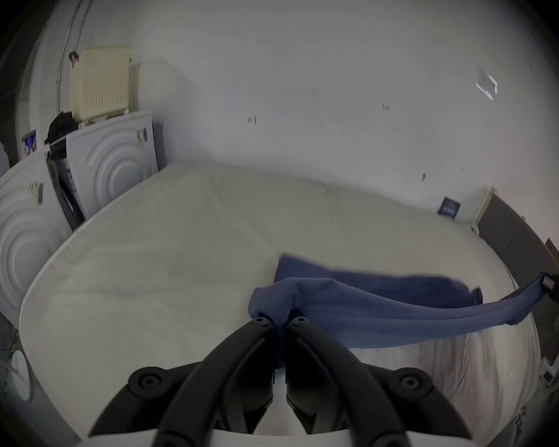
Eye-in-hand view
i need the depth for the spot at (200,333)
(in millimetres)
246
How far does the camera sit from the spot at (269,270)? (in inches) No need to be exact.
15
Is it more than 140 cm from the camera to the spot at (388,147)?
no
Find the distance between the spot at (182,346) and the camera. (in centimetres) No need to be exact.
22
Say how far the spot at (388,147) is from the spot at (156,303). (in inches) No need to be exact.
42
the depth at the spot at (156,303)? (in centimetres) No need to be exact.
27
